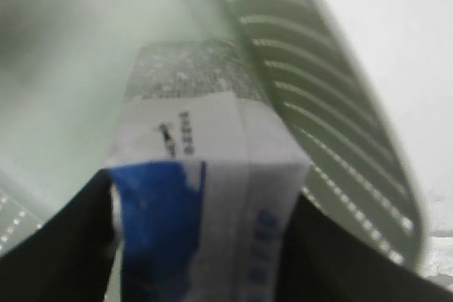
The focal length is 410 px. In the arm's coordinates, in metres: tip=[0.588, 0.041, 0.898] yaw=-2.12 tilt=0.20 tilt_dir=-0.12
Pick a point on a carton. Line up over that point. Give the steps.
Carton: pixel (196, 181)
Where the gripper would land: (185, 201)
Gap right in the picture ~ 0.004 m
Gap up in the picture ~ 0.021 m
Picture right, in the arm's axes = (cos(yaw), sin(yaw)) = (cos(-2.12), sin(-2.12)) = (-0.522, -0.853)
Picture up, in the arm's axes = (-sin(yaw), cos(yaw)) = (0.853, -0.522)
Move = gap right * picture right + gap up * picture up = 0.004 * (-0.522, -0.853) + 0.021 * (0.853, -0.522) = (0.016, -0.014) m
New position = tip + move = (0.588, 0.041) + (0.016, -0.014) = (0.604, 0.027) m
Length of the move = sqrt(0.016**2 + (-0.014)**2) = 0.021 m
Lined up before the move (within 0.02 m)? 0.021 >= 0.02, so no
